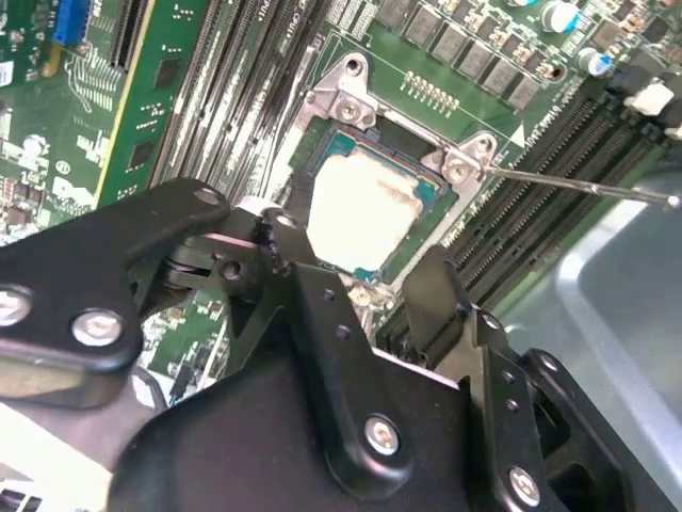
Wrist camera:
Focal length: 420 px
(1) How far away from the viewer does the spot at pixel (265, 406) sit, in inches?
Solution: Estimated at 2.5 inches.
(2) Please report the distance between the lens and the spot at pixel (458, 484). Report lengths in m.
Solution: It's 0.068 metres away.
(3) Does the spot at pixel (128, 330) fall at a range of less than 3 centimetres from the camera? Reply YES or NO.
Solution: NO.
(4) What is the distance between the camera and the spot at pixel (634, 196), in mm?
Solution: The spot at pixel (634, 196) sits about 107 millimetres away.
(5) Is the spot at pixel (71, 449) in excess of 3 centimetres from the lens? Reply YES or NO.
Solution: YES.
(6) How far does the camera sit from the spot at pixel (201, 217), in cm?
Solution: 9.5 centimetres, roughly.
